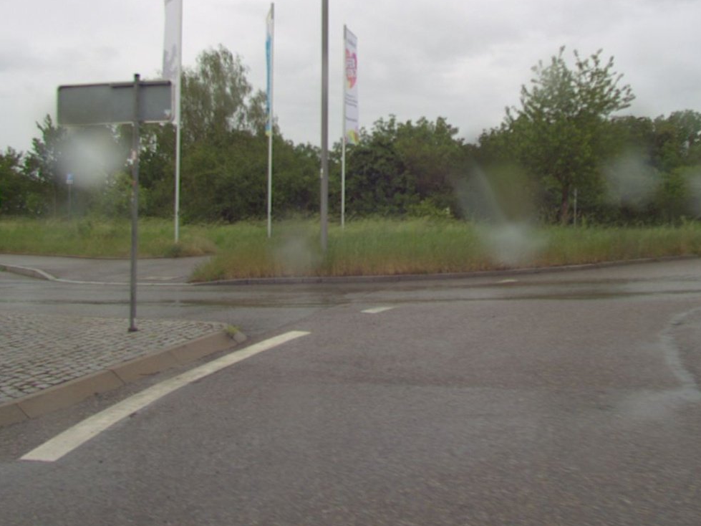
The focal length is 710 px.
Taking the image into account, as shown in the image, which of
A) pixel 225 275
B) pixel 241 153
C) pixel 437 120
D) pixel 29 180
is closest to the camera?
pixel 225 275

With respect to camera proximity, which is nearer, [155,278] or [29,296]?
[29,296]

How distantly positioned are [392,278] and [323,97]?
391 centimetres

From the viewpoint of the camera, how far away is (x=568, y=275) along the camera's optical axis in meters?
13.7

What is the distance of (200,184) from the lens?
40053 millimetres

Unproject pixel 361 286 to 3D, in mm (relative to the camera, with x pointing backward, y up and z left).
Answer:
(-13496, -408, -222)

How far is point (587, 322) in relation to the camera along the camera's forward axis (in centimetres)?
839

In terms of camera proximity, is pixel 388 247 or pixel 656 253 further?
pixel 656 253

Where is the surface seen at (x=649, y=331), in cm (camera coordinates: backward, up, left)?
(-763, -71, -319)

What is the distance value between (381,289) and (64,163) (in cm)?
3926

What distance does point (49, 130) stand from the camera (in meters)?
47.7

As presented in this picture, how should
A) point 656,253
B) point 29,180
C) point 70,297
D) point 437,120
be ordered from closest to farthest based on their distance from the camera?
point 70,297 → point 656,253 → point 29,180 → point 437,120

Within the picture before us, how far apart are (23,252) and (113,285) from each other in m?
8.78

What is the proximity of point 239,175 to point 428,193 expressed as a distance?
1770 centimetres

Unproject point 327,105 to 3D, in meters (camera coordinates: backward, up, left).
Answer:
(-14.44, 3.13, 0.47)

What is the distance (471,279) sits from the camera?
13.8 metres

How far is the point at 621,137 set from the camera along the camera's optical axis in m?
25.2

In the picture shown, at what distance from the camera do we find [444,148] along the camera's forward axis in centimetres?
6199

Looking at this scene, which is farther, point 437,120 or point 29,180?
point 437,120

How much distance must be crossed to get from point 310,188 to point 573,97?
17.2m

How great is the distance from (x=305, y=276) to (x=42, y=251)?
1074 cm

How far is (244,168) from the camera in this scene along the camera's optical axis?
39.4m

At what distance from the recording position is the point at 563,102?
25.8m
